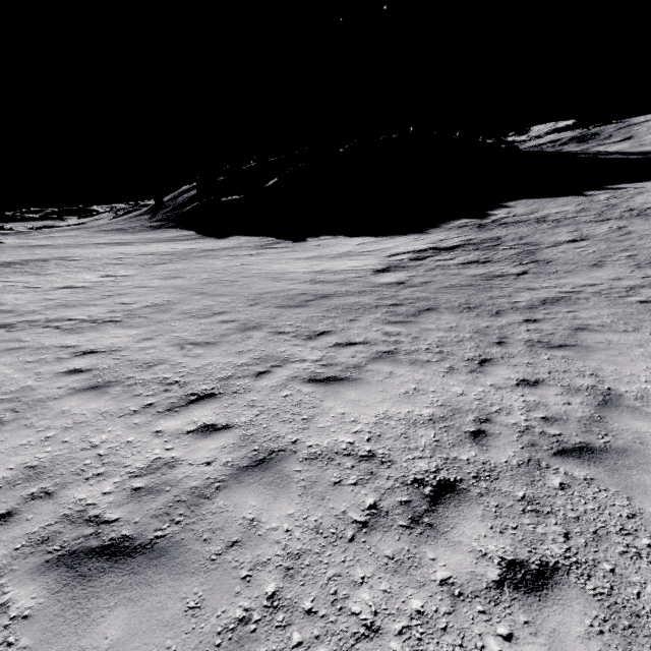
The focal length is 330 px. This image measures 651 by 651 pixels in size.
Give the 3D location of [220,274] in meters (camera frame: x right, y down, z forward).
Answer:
(-6.04, -2.95, 18.67)

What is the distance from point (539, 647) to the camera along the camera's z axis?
2.48 m

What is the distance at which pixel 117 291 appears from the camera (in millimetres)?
14875

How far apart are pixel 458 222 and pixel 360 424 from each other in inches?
1245

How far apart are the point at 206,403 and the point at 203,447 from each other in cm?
122

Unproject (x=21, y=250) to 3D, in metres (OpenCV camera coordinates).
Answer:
(-31.37, -7.72, 33.62)

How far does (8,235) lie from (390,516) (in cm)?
9904

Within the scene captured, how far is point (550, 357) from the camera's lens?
7.36 metres

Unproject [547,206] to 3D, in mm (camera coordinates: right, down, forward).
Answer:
(21978, -11718, 32188)

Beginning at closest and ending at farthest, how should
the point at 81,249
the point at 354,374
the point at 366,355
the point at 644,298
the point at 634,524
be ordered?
the point at 634,524 < the point at 354,374 < the point at 366,355 < the point at 644,298 < the point at 81,249

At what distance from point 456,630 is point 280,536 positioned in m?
1.68

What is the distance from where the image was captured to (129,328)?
387 inches

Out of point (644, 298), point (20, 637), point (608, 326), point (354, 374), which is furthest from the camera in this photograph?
point (644, 298)

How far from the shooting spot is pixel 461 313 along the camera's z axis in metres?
10.5

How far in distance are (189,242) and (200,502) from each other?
40510 mm

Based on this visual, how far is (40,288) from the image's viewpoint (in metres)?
16.0

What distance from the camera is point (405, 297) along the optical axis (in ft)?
41.1

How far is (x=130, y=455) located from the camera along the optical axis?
4363 mm

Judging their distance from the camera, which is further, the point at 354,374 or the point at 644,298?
the point at 644,298

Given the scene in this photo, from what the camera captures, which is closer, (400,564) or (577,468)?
(400,564)

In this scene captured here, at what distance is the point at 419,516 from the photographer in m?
3.53

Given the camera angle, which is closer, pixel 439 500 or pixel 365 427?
pixel 439 500

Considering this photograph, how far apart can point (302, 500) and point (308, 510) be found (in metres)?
0.14
